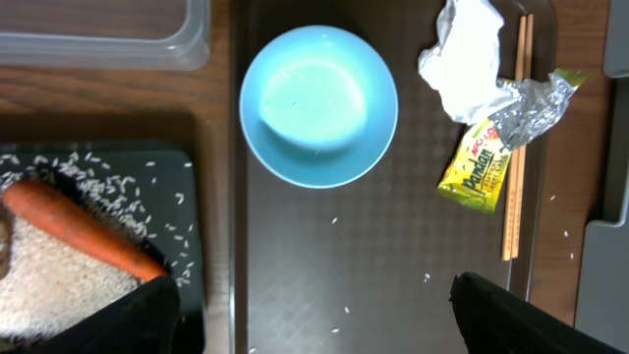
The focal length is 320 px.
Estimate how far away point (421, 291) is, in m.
0.321
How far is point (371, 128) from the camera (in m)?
0.271
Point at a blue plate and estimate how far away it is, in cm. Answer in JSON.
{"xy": [319, 93], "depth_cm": 27.9}
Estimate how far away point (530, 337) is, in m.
0.063
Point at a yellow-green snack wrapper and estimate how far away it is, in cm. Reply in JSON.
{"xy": [470, 185], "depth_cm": 30.7}
